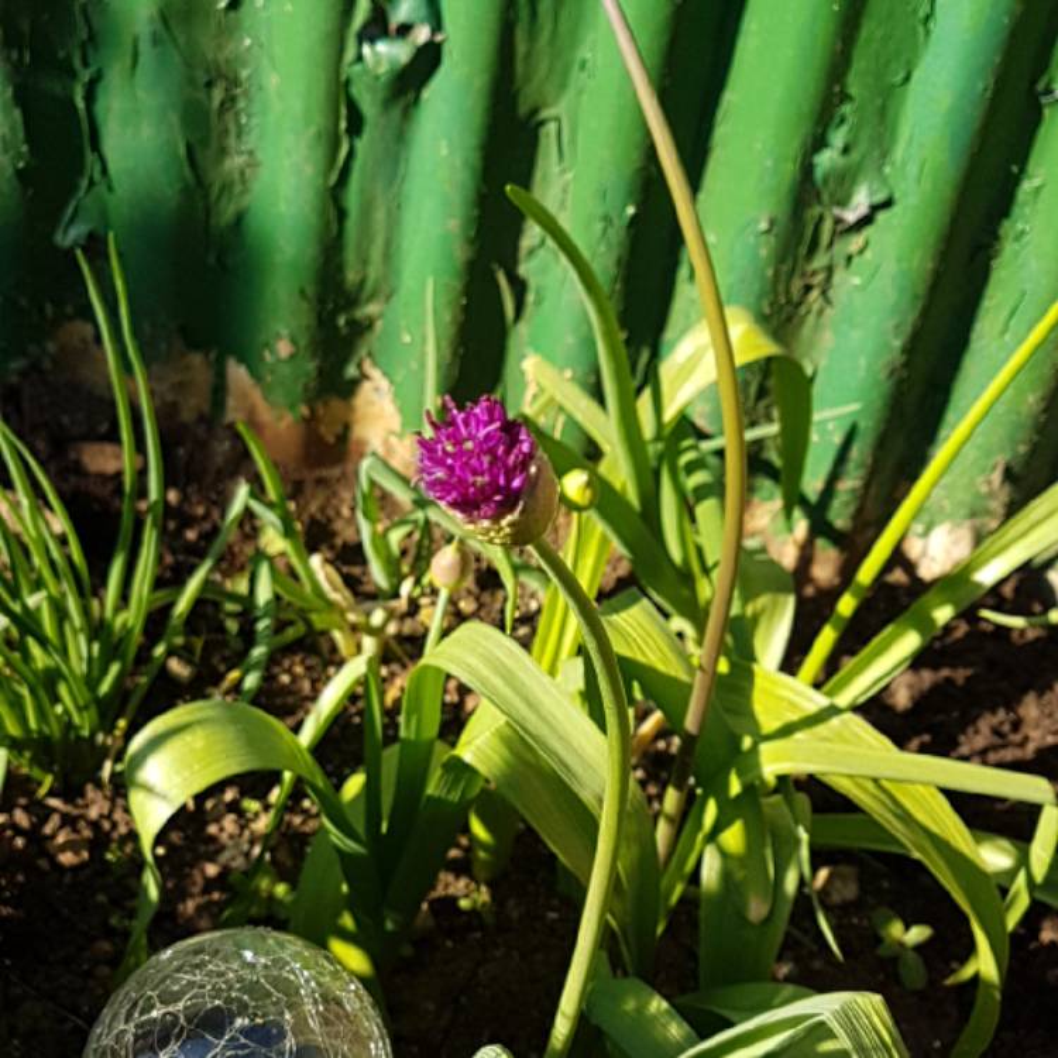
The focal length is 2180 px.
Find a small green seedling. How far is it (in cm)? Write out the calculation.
Location: (903, 947)
Edges: (883, 907), (923, 988)
Span in pixels = sqrt((923 - 883)^2 + (988 - 907)^2) = 90 px
Physical span: about 3.2 cm
Depth = focal length * physical span / span in pixels = 2180 * 3.2 / 90 = 77.5 cm
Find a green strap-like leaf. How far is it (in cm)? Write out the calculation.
Location: (550, 769)
Edges: (457, 628), (652, 950)
Span in pixels = sqrt((652 - 457)^2 + (950 - 628)^2) = 376 px
Physical span: about 11.3 cm
Depth = focal length * physical span / span in pixels = 2180 * 11.3 / 376 = 65.5 cm
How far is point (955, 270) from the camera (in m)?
0.83
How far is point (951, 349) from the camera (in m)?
0.86
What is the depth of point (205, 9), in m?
0.80
